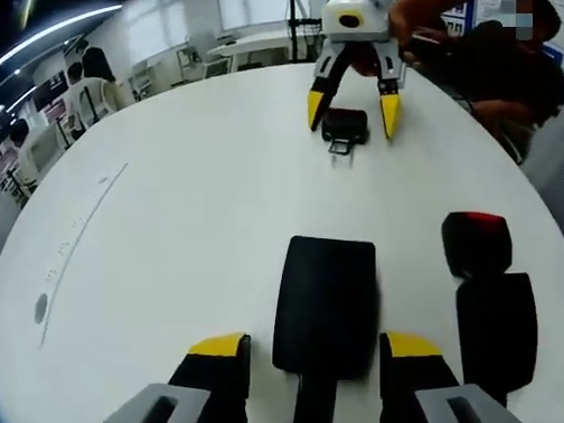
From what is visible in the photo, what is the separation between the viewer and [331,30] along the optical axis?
21.3 cm

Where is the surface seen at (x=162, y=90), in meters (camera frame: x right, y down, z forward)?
(-2.119, -2.082, 3.335)

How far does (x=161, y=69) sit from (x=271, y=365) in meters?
4.505

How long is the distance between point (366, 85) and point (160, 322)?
1.501 feet

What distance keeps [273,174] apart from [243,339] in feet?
0.513

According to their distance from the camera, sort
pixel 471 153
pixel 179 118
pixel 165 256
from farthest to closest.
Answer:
pixel 179 118 → pixel 471 153 → pixel 165 256

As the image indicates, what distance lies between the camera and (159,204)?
223 millimetres

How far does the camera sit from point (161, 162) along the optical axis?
28.1cm

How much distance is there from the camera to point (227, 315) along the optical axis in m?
0.137

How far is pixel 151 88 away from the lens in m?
3.125

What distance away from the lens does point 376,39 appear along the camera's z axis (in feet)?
0.679

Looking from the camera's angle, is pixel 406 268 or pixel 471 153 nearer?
pixel 406 268

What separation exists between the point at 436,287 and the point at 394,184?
0.100 m

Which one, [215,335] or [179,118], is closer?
[215,335]

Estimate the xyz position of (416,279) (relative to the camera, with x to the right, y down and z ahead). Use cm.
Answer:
(8.6, 4.4, 13.1)

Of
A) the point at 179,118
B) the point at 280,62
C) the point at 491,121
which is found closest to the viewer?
the point at 179,118

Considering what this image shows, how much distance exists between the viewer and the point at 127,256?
182 mm

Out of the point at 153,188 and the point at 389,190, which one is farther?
the point at 153,188

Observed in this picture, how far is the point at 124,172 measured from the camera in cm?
29.1

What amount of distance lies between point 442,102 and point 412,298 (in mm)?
368

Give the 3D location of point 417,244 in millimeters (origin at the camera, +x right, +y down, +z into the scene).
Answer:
(96, 23, 147)

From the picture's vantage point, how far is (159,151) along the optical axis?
1.008 ft

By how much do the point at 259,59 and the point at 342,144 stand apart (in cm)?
241.8
